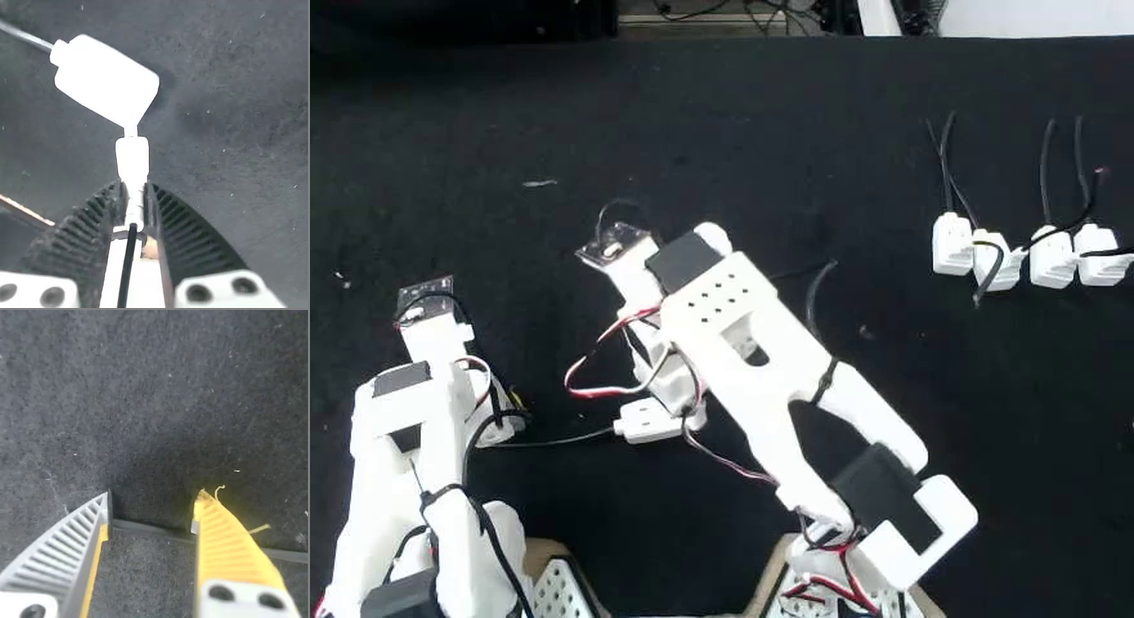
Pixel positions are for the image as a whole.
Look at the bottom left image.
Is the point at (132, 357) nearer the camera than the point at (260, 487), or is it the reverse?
the point at (132, 357)
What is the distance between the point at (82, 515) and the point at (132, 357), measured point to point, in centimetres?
roughly 5.9 centimeters
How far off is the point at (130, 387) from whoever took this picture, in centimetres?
roughly 10.6 centimeters
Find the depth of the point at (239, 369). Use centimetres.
roughly 10.7 centimeters
